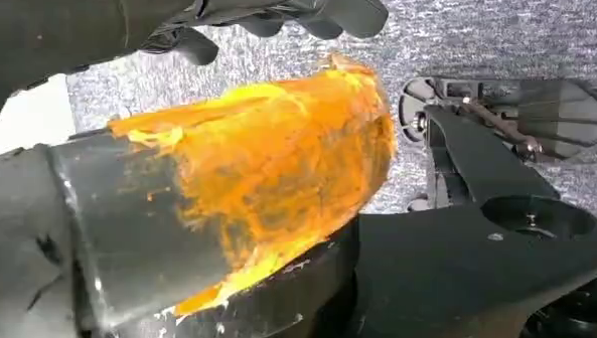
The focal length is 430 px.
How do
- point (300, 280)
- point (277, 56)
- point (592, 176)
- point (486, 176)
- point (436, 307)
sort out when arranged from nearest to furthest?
point (300, 280) < point (436, 307) < point (486, 176) < point (592, 176) < point (277, 56)

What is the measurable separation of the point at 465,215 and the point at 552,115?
34.4cm

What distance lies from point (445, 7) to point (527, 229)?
37.5cm

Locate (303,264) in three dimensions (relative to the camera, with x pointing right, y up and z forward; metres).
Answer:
(0.001, -0.024, 0.111)

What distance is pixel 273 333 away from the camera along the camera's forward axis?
11.0 cm

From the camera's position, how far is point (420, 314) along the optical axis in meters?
0.144

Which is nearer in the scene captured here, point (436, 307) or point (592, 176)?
point (436, 307)

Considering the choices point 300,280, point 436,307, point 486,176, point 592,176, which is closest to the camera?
point 300,280

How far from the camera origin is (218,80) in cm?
78.8

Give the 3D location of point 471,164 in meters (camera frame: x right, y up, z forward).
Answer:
(0.112, 0.003, 0.290)

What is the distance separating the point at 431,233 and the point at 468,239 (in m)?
0.015

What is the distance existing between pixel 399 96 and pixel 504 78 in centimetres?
13.0

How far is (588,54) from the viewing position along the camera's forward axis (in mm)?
455

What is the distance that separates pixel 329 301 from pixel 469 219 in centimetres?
10.9

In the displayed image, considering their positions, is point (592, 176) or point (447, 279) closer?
point (447, 279)

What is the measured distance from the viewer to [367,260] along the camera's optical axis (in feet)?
0.562

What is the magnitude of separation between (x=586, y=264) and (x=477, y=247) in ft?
0.127

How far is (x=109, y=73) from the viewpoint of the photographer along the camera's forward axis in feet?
3.240

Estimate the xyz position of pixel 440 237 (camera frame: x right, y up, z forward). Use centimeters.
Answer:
(6.0, -2.9, 19.0)

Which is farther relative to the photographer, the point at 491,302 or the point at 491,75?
the point at 491,75

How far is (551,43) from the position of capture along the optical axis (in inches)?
18.47

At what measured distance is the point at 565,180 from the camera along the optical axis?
500mm

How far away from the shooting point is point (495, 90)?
50.4cm
